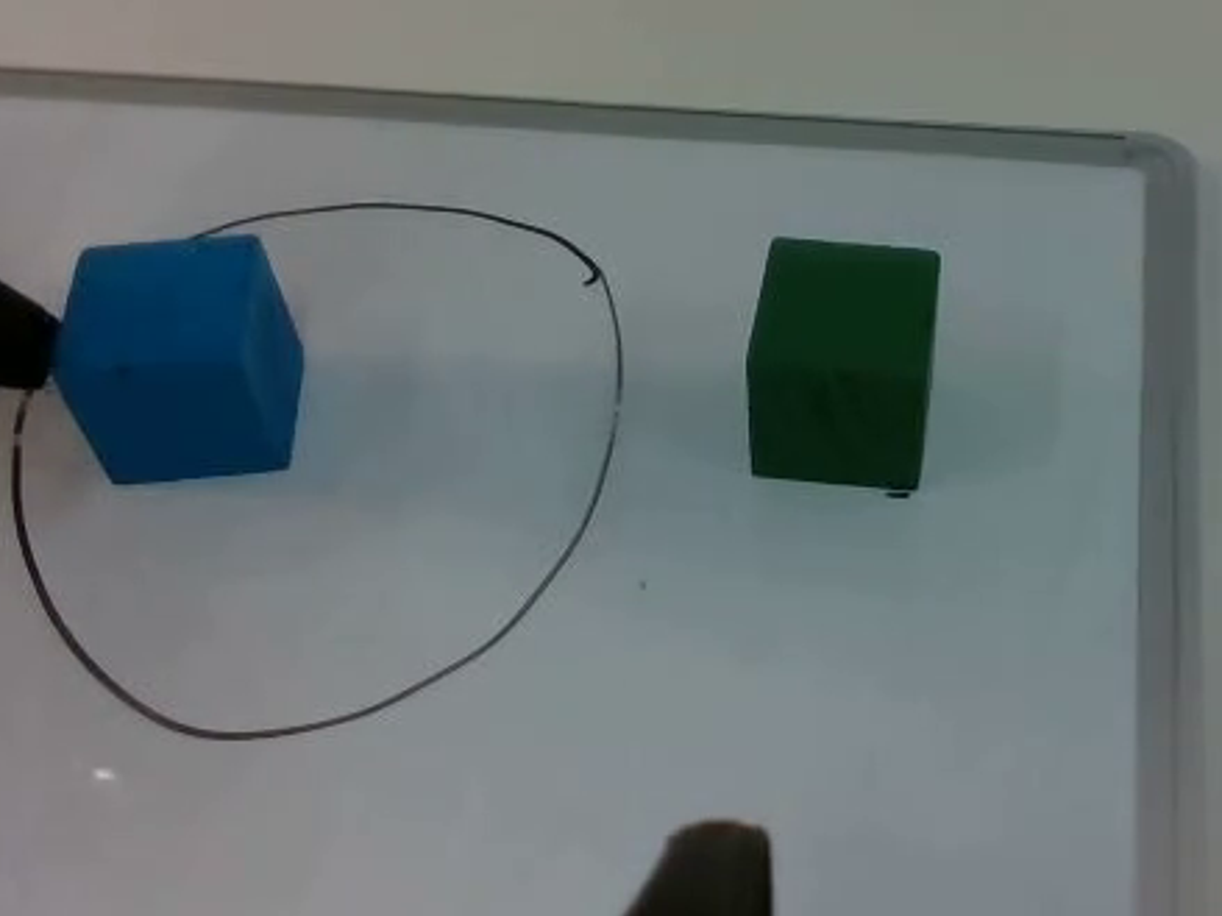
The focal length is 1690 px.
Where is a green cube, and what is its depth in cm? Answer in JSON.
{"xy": [842, 357], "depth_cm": 45.0}
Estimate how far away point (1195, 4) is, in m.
0.65
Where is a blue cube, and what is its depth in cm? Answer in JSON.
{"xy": [187, 357], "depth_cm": 45.4}
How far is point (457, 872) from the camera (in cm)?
40.8
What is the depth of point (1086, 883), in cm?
40.3
